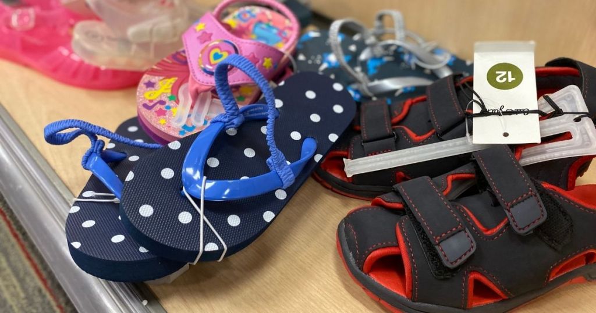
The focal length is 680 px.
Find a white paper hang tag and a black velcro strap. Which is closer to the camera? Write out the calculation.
White paper hang tag: pixel (505, 92), depth ≈ 44.8 cm
Black velcro strap: pixel (438, 220), depth ≈ 40.1 cm
Comparison: 40.1 < 44.8
Closer: black velcro strap
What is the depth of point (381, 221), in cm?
42.1
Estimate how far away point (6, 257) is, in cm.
55.5
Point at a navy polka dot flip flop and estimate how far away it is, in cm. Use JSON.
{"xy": [234, 167], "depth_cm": 44.4}
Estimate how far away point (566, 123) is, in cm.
42.5
